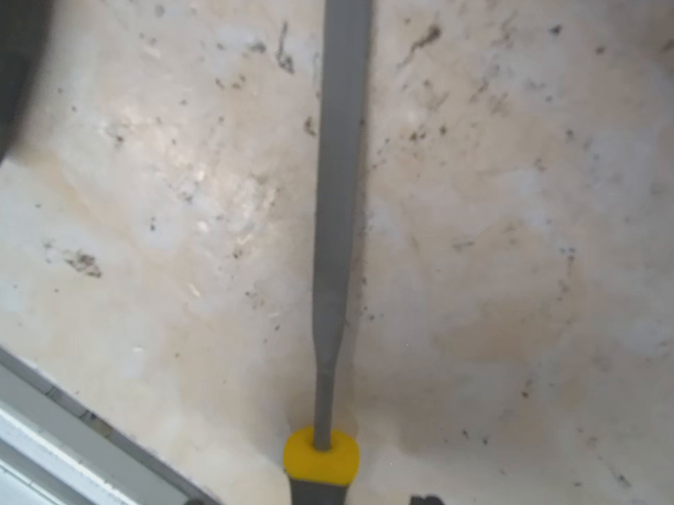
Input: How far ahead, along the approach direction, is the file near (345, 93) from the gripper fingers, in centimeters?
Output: 2
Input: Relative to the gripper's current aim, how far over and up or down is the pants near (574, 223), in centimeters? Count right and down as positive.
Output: Pants not visible.
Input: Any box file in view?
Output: No.
